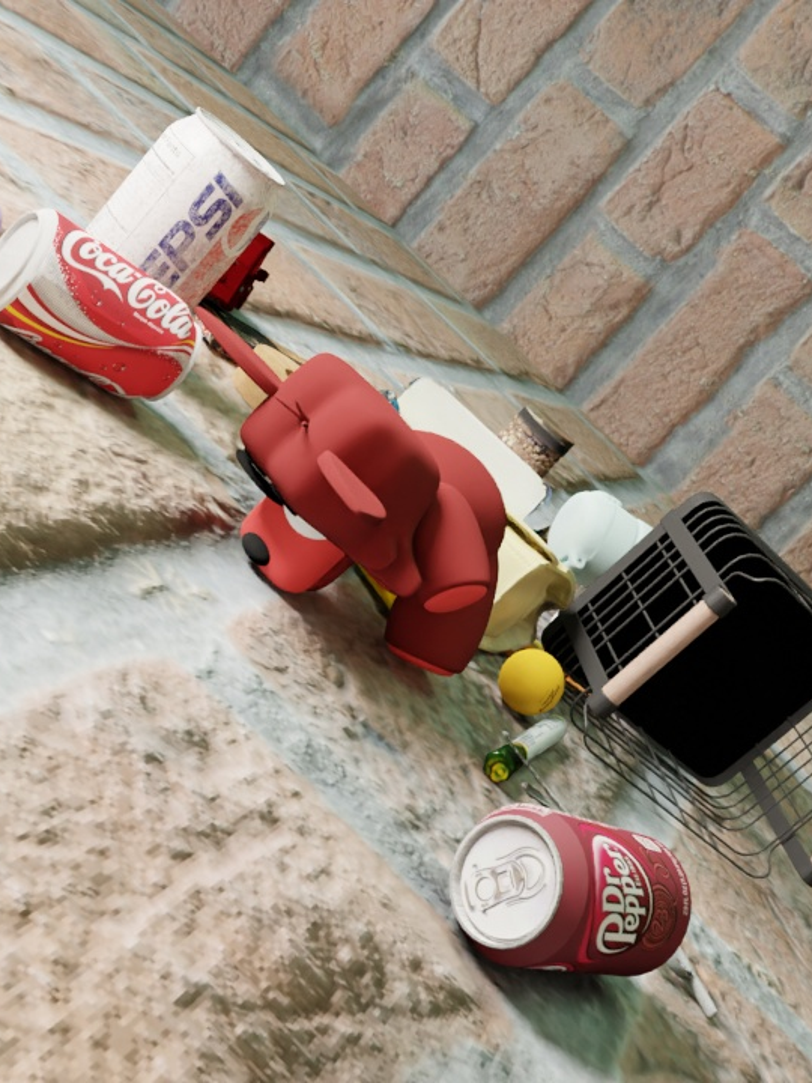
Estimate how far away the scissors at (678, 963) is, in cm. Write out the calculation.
Opposite edges: (488, 754), (717, 1007)
True size across the view ≈ 17.4 cm
Size in the image = √((717 - 488)² + (1007 - 754)²) = 341 px
Focal length ≈ 1380 px
Distance from the camera = focal length · true size / size in the image = 1380 · 17.4 / 341 = 70.4 cm
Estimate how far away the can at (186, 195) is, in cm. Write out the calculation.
Opposite edges: (242, 137), (135, 266)
True size across the view ≈ 10.1 cm
Size in the image = √((242 - 135)² + (266 - 137)²) = 168 px
Distance from the camera = focal length · true size / size in the image = 1380 · 10.1 / 168 = 83.0 cm
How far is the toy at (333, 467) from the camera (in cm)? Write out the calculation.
Opposite edges: (199, 308), (460, 671)
True size across the view ≈ 23.2 cm
Size in the image = √((460 - 199)² + (671 - 308)²) = 447 px
Distance from the camera = focal length · true size / size in the image = 1380 · 23.2 / 447 = 71.6 cm
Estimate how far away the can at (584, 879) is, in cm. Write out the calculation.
Opposite edges: (447, 890), (691, 890)
True size across the view ≈ 10.3 cm
Size in the image = 691 - 447 = 244 px
Distance from the camera = focal length · true size / size in the image = 1380 · 10.3 / 244 = 58.3 cm
